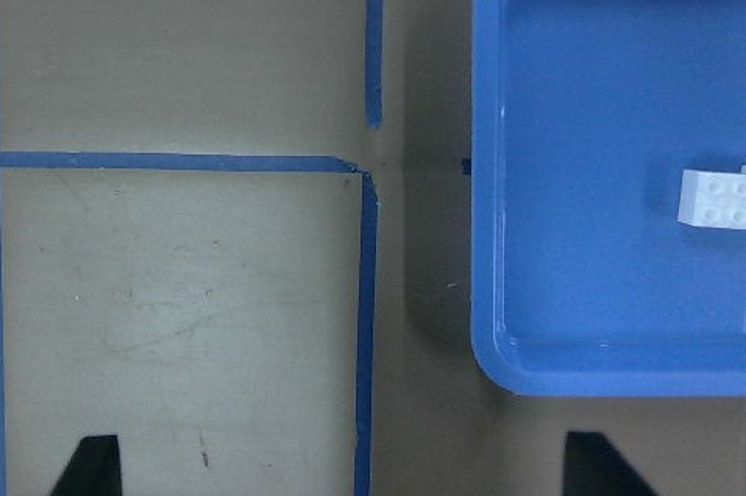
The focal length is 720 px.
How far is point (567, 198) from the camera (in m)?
0.440
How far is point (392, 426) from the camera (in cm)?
46.3
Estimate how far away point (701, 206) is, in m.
0.419
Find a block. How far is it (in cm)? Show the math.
Pixel: (717, 198)
Opposite edges: (714, 227), (718, 173)
Apparent size = sqrt((718 - 714)^2 + (227 - 173)^2) = 54 px
Real size ≈ 3.2 cm
Depth = focal length * real size / apparent size = 720 * 3.2 / 54 = 42.7 cm
